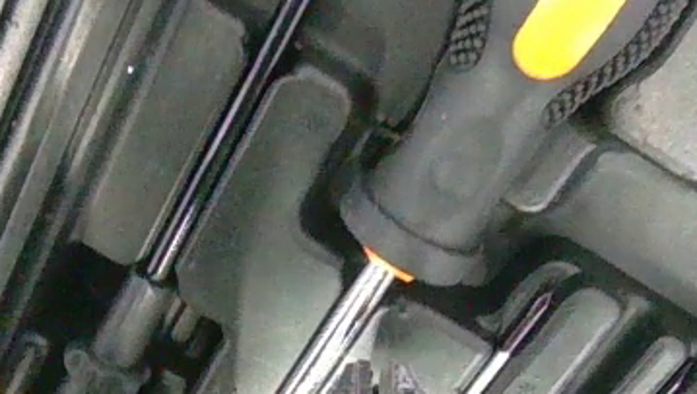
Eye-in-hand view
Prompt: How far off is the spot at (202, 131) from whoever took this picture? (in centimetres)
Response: roughly 15.1 cm

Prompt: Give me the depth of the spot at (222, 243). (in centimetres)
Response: roughly 15.7 cm

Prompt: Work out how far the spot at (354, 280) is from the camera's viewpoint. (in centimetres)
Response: roughly 15.7 cm

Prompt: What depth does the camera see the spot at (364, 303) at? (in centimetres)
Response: roughly 15.6 cm

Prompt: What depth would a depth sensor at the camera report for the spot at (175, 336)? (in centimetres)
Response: roughly 16.8 cm

